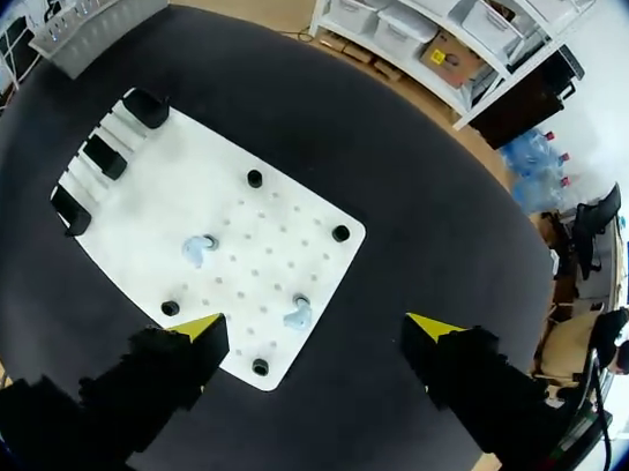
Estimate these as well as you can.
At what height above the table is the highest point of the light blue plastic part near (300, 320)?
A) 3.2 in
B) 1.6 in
B)
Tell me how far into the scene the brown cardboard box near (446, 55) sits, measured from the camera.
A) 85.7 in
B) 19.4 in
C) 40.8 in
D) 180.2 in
C)
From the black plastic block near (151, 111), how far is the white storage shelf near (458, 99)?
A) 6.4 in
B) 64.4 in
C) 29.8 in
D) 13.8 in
B)
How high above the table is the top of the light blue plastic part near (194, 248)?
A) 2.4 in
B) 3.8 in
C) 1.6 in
C)
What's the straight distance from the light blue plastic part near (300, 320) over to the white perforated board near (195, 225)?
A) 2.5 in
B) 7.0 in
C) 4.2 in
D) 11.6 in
C)
